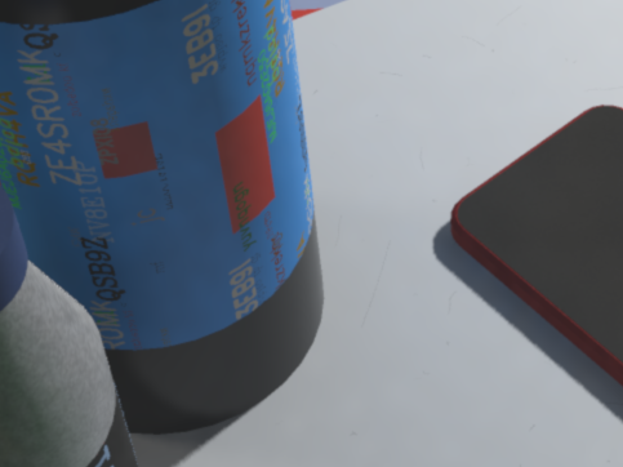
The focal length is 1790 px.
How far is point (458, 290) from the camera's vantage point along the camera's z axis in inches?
19.88

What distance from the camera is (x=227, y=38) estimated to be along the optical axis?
385mm

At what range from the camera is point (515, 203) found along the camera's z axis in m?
0.513

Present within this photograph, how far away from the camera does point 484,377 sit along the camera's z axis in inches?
19.14

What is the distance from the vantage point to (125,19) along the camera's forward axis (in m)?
0.364

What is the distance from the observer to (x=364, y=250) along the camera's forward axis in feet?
1.694

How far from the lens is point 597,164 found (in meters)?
0.519

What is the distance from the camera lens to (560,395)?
18.92 inches
